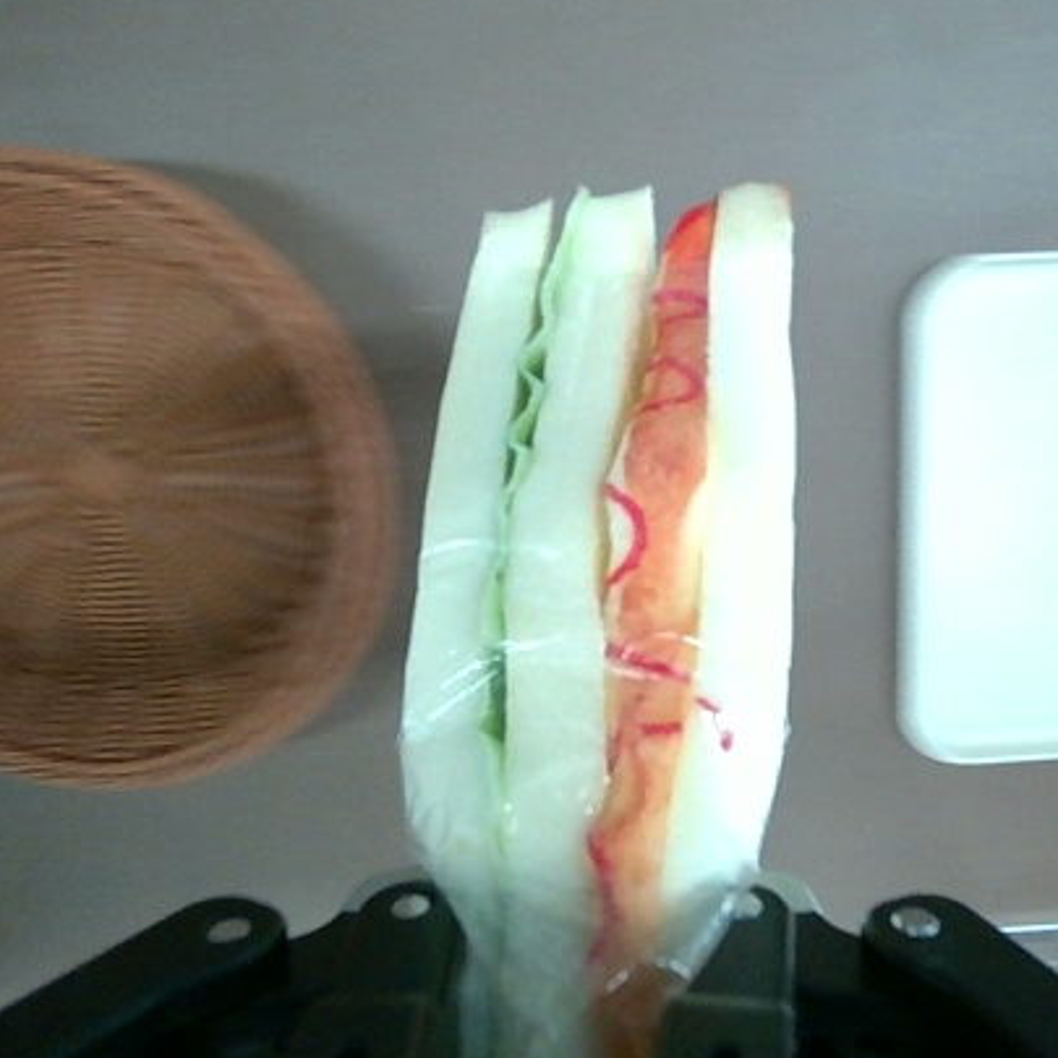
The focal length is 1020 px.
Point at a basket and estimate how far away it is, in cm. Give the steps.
Position in the image: (118, 508)
Edge pixels: (113, 165), (113, 785)
Span in pixels = 785 - 165 = 620 px
Physical span ~ 28.4 cm
Distance = focal length * physical span / span in pixels = 1020 * 28.4 / 620 = 46.7 cm
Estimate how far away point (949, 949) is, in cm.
10.5
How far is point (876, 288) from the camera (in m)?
0.48
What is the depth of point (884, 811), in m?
0.56
